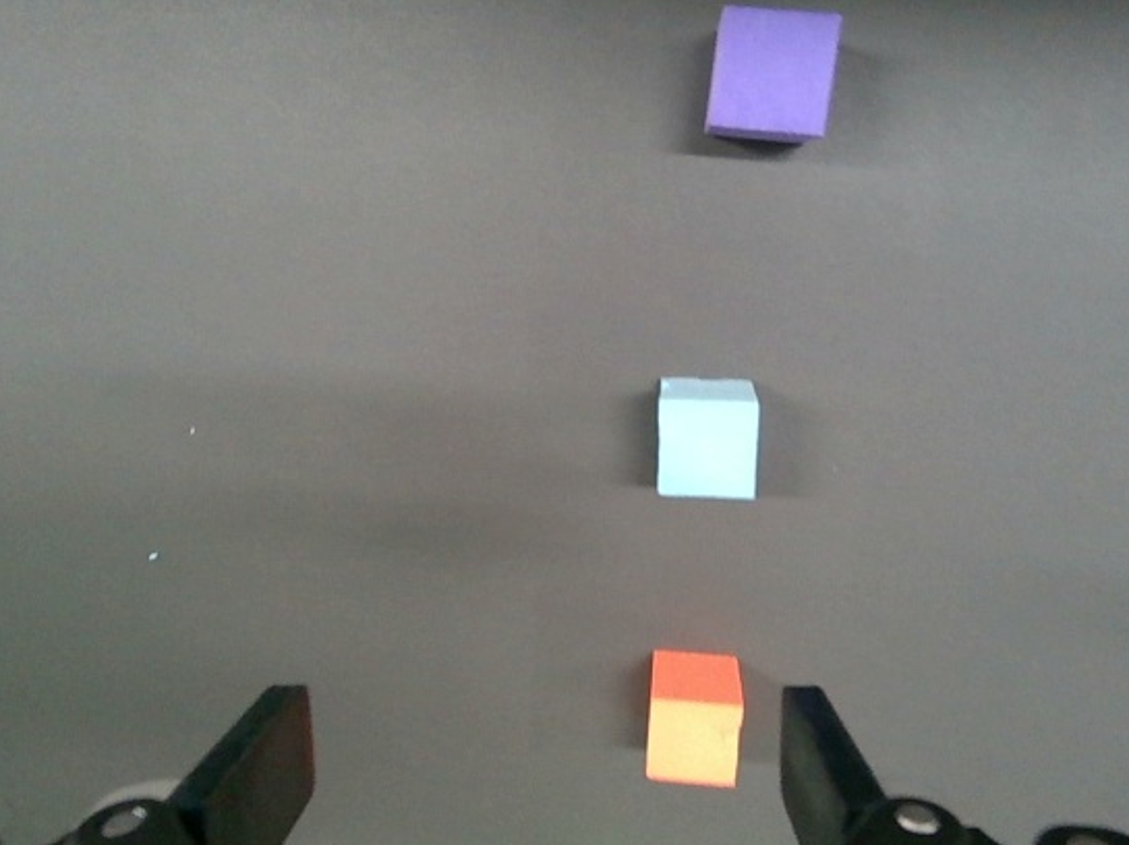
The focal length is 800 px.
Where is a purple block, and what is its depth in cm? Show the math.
Location: (773, 67)
Opposite edges: (714, 67), (833, 80)
Apparent span = sqrt((833 - 714)**2 + (80 - 67)**2) = 120 px
True span ~ 6.4 cm
Depth = focal length * true span / apparent span = 800 * 6.4 / 120 = 42.7 cm
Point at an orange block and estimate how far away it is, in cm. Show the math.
Location: (695, 723)
Opposite edges: (691, 783), (700, 652)
Apparent span = sqrt((700 - 691)**2 + (783 - 652)**2) = 131 px
True span ~ 8.8 cm
Depth = focal length * true span / apparent span = 800 * 8.8 / 131 = 53.7 cm
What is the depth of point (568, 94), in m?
0.492
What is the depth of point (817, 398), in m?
0.526
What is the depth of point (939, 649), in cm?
56.2
